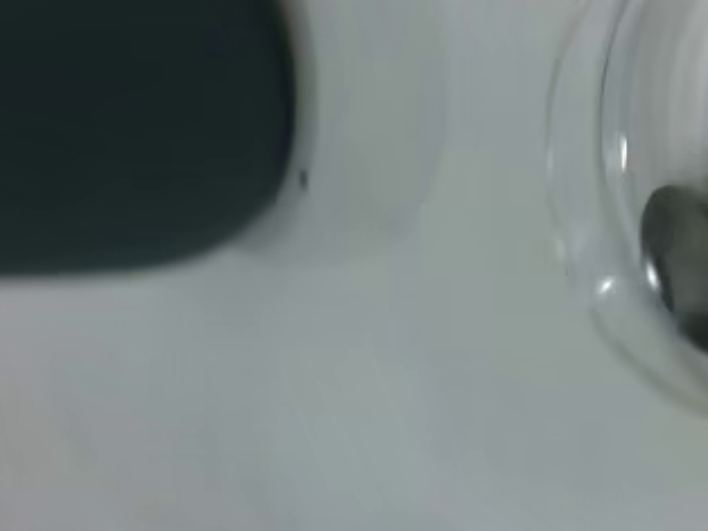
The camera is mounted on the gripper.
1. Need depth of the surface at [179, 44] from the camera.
The range from the camera to the surface at [179, 44] is 29.4 centimeters.
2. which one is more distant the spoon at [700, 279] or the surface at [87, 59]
Measured from the camera, the farther of the spoon at [700, 279] and the surface at [87, 59] is the surface at [87, 59].
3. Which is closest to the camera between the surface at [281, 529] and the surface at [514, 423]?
Between the surface at [514, 423] and the surface at [281, 529], the nearer to the camera turns out to be the surface at [514, 423].
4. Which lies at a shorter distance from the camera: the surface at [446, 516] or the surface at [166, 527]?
From the camera's viewpoint, the closer of the surface at [446, 516] and the surface at [166, 527] is the surface at [446, 516].
